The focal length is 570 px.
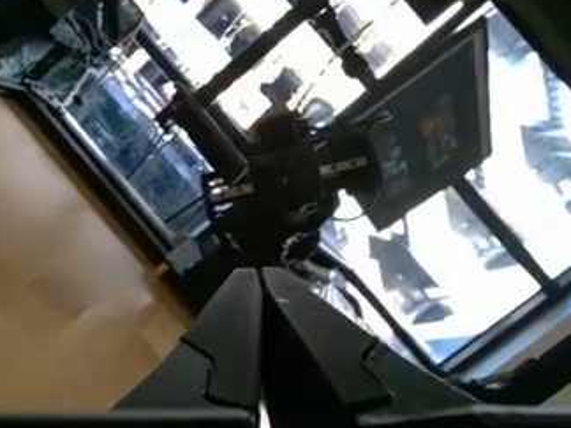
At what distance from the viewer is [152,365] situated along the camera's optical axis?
535 millimetres

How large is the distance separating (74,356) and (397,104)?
3.166 feet

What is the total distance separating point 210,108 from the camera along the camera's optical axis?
4.402 feet

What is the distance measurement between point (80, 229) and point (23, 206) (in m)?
0.09

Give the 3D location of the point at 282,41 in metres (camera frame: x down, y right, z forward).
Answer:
(-0.393, -0.010, 1.303)

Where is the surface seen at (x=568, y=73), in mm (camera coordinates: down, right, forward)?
(-808, 1587, 3509)

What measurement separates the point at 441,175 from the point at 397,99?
0.37 metres

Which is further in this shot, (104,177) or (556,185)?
(556,185)

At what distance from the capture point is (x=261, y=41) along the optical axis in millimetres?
1296

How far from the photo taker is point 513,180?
3.64 meters

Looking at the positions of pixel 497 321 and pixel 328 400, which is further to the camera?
pixel 497 321

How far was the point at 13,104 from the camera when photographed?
0.70 m

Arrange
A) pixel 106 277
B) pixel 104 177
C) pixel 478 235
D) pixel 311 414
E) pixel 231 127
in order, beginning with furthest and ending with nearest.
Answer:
pixel 478 235
pixel 231 127
pixel 104 177
pixel 106 277
pixel 311 414

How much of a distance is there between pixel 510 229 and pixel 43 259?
3523mm

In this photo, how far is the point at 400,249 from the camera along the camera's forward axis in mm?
3525

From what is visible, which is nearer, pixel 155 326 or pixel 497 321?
pixel 155 326

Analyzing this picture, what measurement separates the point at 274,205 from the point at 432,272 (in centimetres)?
305.3

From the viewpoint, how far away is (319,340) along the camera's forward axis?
77mm

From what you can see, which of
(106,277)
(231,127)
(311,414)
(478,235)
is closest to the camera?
(311,414)

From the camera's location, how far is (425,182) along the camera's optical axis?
1.52 m

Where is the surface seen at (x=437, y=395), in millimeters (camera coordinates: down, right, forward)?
(20, 16, 65)

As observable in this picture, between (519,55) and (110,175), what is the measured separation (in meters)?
3.33

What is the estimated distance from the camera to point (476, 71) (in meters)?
1.27
